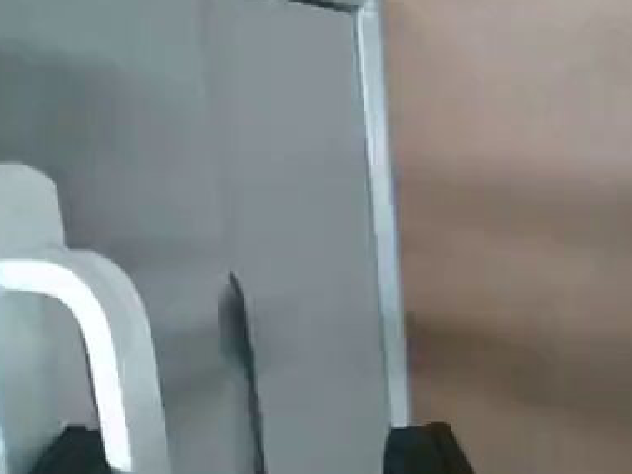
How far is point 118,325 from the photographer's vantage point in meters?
0.136

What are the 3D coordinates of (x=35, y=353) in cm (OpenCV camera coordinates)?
(-6.5, 2.7, 14.7)

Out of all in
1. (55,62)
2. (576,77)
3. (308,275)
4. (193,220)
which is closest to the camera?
(55,62)

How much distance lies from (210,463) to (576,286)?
0.213 m

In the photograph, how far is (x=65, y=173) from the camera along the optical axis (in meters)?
0.164

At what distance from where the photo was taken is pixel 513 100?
1.084ft

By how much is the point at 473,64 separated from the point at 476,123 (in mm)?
31

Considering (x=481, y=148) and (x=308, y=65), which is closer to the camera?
(x=308, y=65)

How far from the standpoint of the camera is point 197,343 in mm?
216

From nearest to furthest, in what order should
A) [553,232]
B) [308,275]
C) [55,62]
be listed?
[55,62]
[308,275]
[553,232]

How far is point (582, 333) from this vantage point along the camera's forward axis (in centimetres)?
34.0

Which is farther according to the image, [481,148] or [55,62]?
[481,148]

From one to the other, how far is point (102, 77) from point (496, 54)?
220mm

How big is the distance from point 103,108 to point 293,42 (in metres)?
0.122

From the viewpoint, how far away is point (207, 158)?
0.722 ft

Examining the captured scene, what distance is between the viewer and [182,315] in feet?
0.683

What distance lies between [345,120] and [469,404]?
18.1 cm

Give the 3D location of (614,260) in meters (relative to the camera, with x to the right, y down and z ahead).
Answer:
(0.150, 0.012, 0.326)

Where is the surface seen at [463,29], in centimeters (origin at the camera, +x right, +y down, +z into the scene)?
(7.6, -10.7, 33.3)

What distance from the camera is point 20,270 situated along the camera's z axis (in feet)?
0.455

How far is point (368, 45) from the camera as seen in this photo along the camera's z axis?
344 millimetres

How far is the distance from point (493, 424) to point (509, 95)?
0.186 metres

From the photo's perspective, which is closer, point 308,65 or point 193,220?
point 193,220
